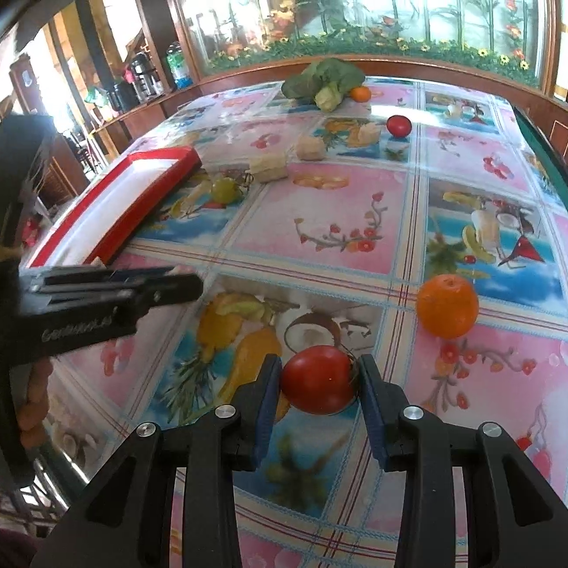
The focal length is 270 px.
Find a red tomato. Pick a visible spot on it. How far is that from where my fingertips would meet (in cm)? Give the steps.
Where the fingertips would meet: at (317, 365), depth ≈ 12.9 cm
Red tomato: at (318, 379), depth ≈ 10.1 cm
Ahead = object depth − fingertip depth = 10.1 − 12.9 = -2.8 cm
Right of the fingertips ≈ 0.0 cm
Down from the fingertips ≈ -0.2 cm
Straight-line distance = √(ahead² + right² + down²) = √((-2.8)² + 0.0² + (-0.2)²) = 2.8 cm
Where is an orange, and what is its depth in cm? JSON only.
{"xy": [448, 306], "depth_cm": 12.6}
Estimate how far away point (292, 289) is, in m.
0.175
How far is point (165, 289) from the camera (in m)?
0.134
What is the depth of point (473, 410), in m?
0.116
